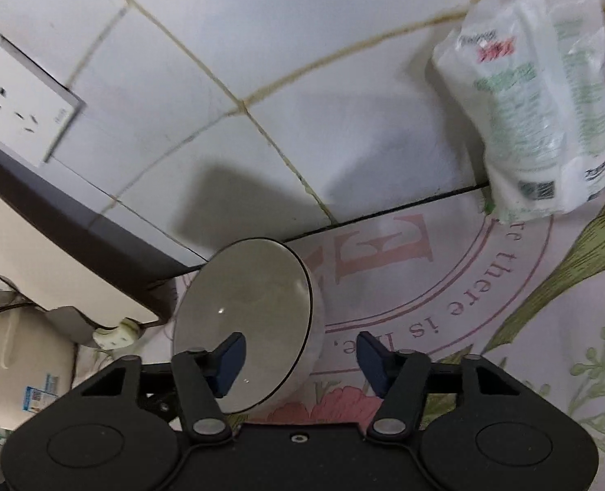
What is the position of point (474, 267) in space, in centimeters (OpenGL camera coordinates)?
(11.4, -1.3, -17.9)

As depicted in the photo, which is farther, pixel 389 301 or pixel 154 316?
pixel 154 316

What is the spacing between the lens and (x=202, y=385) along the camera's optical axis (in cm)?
7.1

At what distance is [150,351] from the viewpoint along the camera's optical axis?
12.04 inches

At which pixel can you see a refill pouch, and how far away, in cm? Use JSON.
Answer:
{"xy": [536, 110], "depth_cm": 10.6}

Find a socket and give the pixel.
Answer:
(22, 106)

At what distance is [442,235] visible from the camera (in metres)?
0.202

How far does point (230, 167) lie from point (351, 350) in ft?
0.509

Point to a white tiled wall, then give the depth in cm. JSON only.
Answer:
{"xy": [263, 49], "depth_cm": 13.6}

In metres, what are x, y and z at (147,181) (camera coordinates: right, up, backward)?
(-0.125, 0.054, -0.220)

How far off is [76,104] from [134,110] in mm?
46

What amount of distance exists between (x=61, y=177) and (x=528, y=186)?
1.145 feet

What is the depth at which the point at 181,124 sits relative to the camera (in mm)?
177

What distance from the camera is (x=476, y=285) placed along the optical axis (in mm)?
172

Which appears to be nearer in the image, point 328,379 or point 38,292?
point 328,379

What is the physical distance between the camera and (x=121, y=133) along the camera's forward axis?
6.91 inches

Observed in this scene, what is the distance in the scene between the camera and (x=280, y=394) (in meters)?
0.147

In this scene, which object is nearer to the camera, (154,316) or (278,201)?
(278,201)

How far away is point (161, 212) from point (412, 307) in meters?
0.222

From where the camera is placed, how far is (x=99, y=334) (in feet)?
1.142
